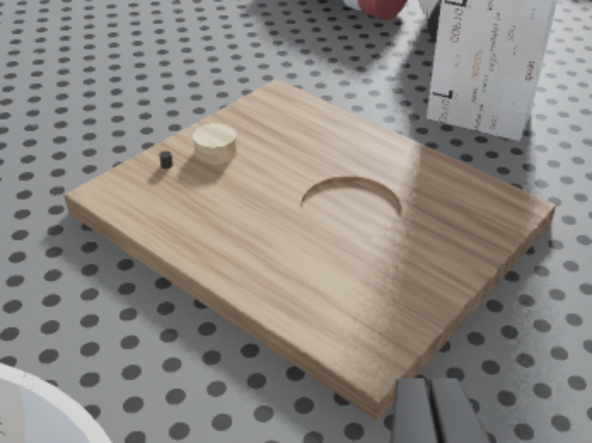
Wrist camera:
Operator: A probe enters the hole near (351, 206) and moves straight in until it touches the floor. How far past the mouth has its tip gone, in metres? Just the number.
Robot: 0.003
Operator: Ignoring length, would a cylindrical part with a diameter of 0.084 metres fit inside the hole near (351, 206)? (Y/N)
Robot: N
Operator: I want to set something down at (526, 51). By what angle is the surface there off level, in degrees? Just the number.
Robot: 90
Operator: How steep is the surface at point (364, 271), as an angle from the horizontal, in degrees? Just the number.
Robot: 0
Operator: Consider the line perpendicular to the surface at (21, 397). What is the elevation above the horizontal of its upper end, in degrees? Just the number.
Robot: 7
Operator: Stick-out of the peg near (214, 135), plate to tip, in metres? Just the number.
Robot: 0.010
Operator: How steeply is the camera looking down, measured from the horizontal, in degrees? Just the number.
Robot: 41
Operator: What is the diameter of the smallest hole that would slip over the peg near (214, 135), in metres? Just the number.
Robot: 0.020
